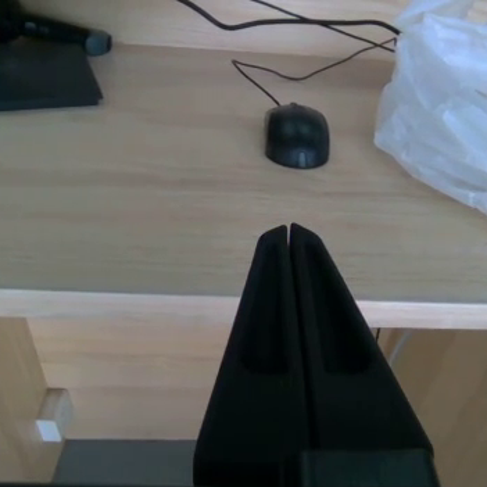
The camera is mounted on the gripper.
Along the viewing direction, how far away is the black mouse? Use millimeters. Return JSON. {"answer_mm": 345}
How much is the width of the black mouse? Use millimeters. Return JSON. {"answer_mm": 49}
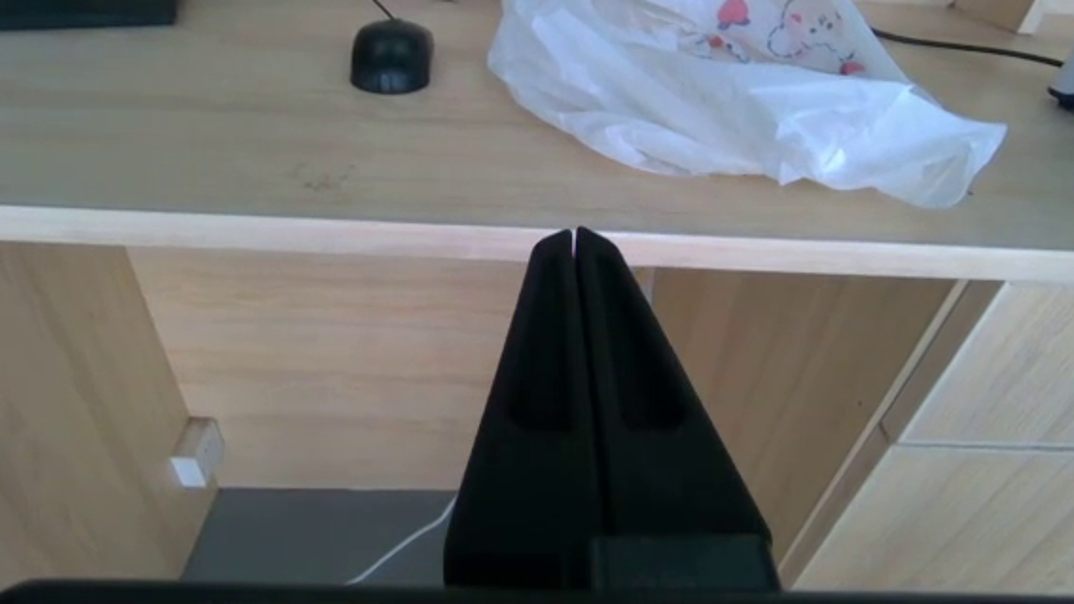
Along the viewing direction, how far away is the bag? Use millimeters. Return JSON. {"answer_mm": 286}
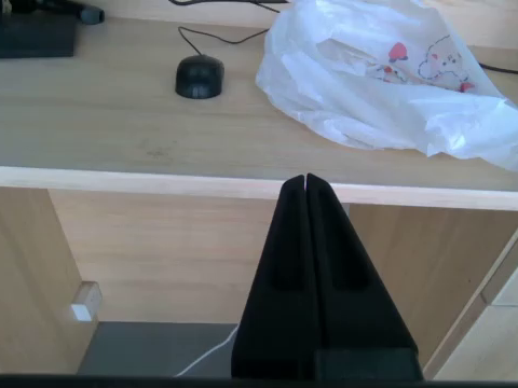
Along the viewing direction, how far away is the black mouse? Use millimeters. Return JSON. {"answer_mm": 378}
